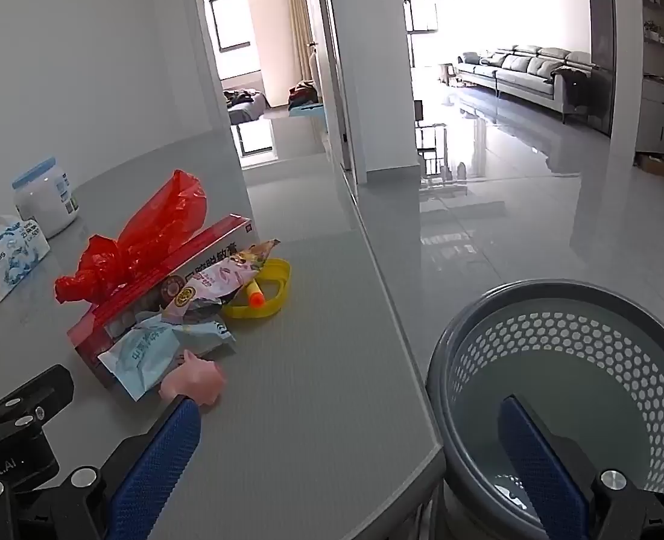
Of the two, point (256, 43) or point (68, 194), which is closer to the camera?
point (68, 194)

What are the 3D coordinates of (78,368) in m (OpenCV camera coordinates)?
(-0.263, 0.093, 0.307)

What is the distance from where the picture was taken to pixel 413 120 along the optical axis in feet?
7.605

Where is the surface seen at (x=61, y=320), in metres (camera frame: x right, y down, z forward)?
(-0.354, 0.055, 0.386)

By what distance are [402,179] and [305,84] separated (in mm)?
2238

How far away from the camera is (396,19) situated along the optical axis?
189.8 centimetres

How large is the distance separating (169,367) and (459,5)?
7316 millimetres

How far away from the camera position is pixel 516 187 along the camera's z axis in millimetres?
2240

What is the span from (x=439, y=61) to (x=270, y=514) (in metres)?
7.130

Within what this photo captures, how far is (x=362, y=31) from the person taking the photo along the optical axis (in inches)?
76.34

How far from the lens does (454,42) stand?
555.6cm

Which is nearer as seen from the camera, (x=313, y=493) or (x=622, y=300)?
(x=313, y=493)

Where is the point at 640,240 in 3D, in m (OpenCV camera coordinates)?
(1.747, -0.220, 1.569)

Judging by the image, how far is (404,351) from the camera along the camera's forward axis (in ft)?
0.886

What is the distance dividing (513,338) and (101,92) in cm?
192.8

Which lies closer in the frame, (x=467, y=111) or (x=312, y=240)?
(x=312, y=240)

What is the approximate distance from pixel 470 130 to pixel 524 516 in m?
3.904

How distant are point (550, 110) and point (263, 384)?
532.9cm

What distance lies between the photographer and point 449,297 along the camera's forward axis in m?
1.448

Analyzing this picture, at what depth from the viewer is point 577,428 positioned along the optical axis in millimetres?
351

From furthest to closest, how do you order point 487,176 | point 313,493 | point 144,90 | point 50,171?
point 487,176 > point 144,90 > point 50,171 > point 313,493

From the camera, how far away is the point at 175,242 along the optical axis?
12.70 inches

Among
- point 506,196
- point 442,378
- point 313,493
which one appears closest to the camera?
point 313,493
